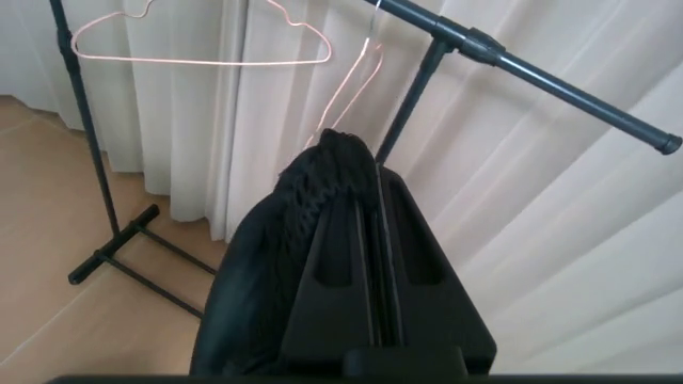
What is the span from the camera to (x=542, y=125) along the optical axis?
70.8cm

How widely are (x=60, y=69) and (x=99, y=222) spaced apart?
61.9 cm

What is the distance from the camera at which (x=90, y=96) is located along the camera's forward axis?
128.7 cm

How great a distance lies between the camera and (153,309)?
1.260 meters

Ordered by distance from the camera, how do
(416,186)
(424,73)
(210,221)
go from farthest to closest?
(210,221) → (416,186) → (424,73)

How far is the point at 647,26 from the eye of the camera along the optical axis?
0.550 m

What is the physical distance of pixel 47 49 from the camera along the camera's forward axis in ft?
4.328

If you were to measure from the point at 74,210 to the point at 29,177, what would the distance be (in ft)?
0.837

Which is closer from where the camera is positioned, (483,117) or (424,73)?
(424,73)

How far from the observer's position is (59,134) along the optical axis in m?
1.631

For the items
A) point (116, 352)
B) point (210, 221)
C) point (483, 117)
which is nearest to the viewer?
point (483, 117)

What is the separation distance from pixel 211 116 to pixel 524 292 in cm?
110.7

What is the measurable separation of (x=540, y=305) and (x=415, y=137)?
2.120 feet

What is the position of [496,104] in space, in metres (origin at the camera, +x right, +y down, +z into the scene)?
(0.326, -0.176, 0.715)

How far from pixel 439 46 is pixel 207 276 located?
1.262m

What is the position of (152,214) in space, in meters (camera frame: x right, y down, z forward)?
(-0.791, 0.107, 1.485)

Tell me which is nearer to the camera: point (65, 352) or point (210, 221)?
point (65, 352)

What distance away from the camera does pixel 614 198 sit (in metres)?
0.731

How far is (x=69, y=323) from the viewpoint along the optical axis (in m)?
1.152

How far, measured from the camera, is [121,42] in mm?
1083

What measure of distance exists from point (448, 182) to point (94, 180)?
1496 mm

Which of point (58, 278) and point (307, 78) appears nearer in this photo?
point (307, 78)

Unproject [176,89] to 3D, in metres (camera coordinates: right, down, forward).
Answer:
(-0.475, -0.297, 1.029)
